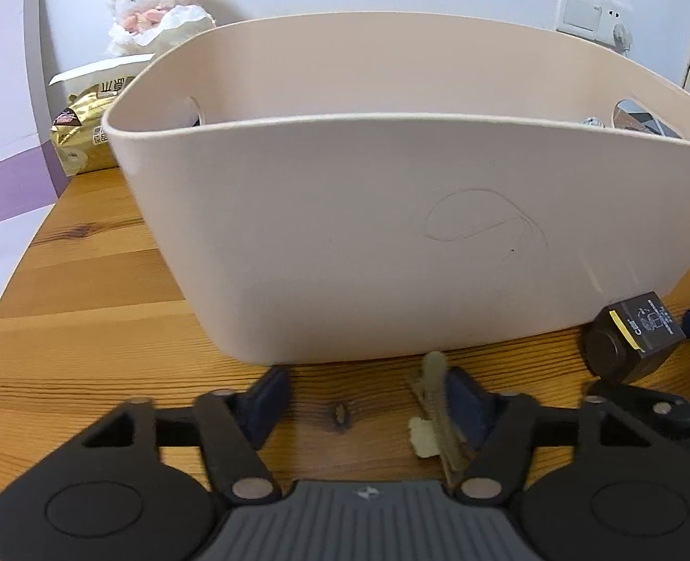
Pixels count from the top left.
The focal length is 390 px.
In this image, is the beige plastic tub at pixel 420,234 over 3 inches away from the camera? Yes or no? Yes.
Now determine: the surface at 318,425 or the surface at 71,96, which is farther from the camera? surface at 71,96
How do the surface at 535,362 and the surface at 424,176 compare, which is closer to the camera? surface at 424,176
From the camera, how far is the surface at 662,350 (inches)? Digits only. 5.3
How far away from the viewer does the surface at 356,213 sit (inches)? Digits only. 3.7
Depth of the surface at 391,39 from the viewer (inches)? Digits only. 9.1
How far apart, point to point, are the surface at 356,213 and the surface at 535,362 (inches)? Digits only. 5.0
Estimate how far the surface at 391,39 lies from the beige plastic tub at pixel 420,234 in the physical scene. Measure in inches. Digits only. 7.9
